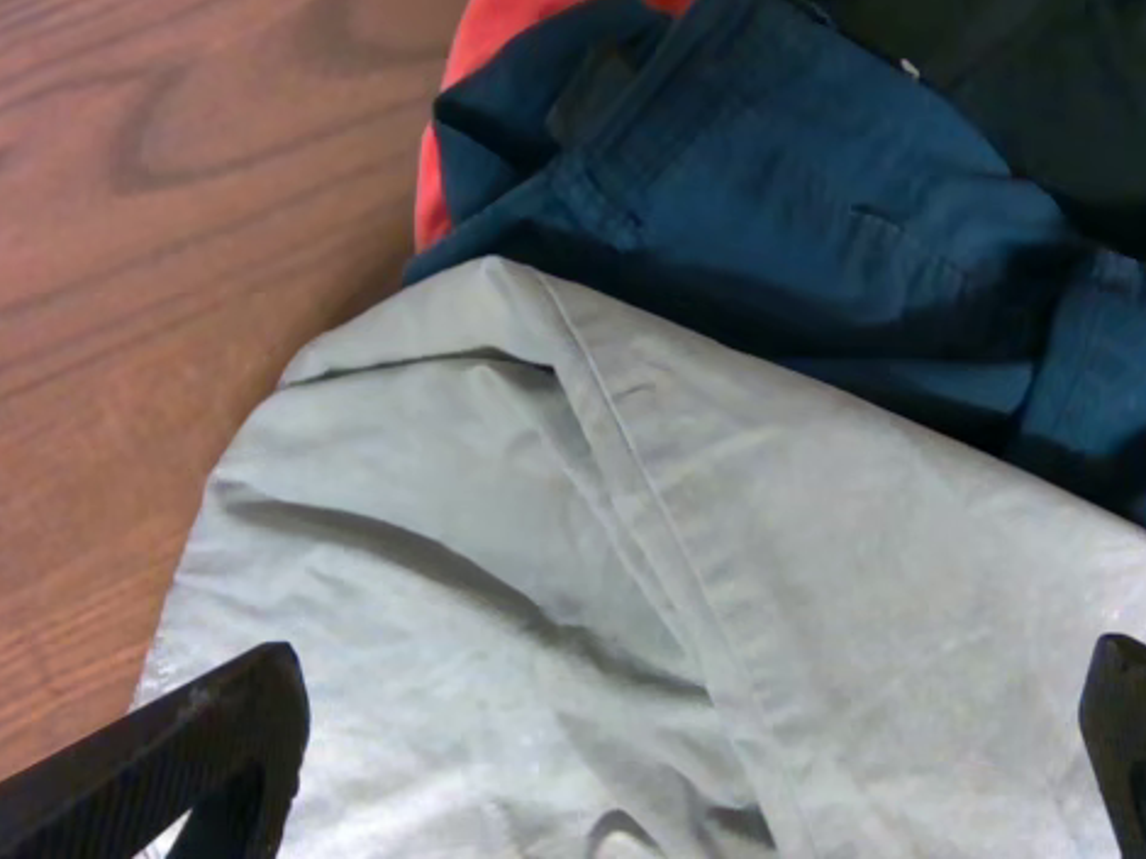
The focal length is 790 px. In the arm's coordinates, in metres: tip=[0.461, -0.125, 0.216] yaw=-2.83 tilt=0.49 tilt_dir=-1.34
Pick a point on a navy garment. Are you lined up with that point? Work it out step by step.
Navy garment: pixel (703, 162)
Spot straight below the gripper: (669, 570)
Error right in the image ≈ 0.010 m
Error up in the image ≈ 0.131 m
Image right, in the arm's axes = (cos(yaw), sin(yaw)) = (cos(-2.83), sin(-2.83)) = (-0.952, -0.307)
Image up, in the arm's axes = (-sin(yaw), cos(yaw)) = (0.307, -0.952)
Move = error right * image right + error up * image up = 0.010 * (-0.952, -0.307) + 0.131 * (0.307, -0.952) = (0.031, -0.128) m
New position = tip + move = (0.461, -0.125) + (0.031, -0.128) = (0.492, -0.253) m
Length of the move = sqrt(0.031^2 + (-0.128)^2) = 0.132 m
Lined up (within 0.02 m)? 0.132 >= 0.02, so no
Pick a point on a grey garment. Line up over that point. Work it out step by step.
Grey garment: pixel (691, 618)
Spot straight below the gripper: (669, 570)
Error right in the image ≈ 0.006 m
Error up in the image ≈ -0.014 m
Image right, in the arm's axes = (cos(yaw), sin(yaw)) = (cos(-2.83), sin(-2.83)) = (-0.952, -0.307)
Image up, in the arm's axes = (-sin(yaw), cos(yaw)) = (0.307, -0.952)
Move = error right * image right + error up * image up = 0.006 * (-0.952, -0.307) + (-0.014) * (0.307, -0.952) = (-0.010, 0.011) m
New position = tip + move = (0.461, -0.125) + (-0.010, 0.011) = (0.451, -0.114) m
Length of the move = sqrt((-0.010)^2 + 0.011^2) = 0.015 m
Lined up to begin with (within 0.02 m)? 0.015 < 0.02, so yes
